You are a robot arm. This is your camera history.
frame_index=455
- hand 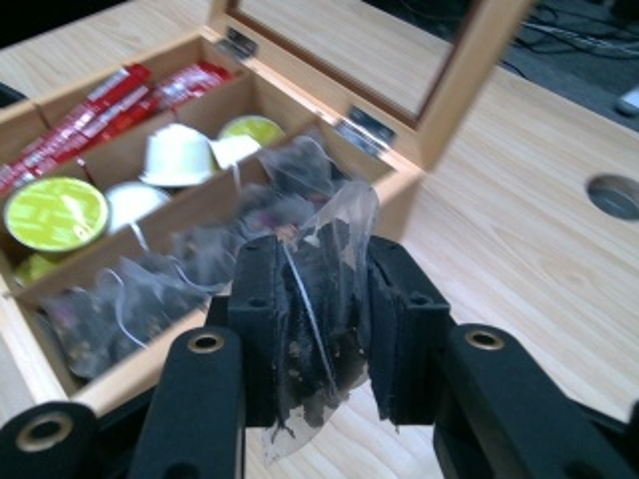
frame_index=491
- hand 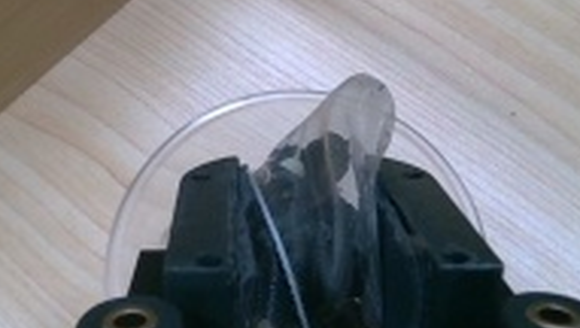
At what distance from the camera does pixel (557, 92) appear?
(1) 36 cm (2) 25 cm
2

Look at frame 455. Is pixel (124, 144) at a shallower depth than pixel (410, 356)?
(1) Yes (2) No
2

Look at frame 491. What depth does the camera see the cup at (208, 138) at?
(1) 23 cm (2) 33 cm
1

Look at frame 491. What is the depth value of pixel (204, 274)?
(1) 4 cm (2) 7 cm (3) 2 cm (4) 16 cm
2

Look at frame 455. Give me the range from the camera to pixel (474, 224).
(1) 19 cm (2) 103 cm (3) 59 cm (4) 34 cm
4

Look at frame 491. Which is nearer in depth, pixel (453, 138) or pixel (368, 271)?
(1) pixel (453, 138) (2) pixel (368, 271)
2

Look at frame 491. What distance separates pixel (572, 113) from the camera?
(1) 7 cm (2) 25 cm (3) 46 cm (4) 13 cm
2

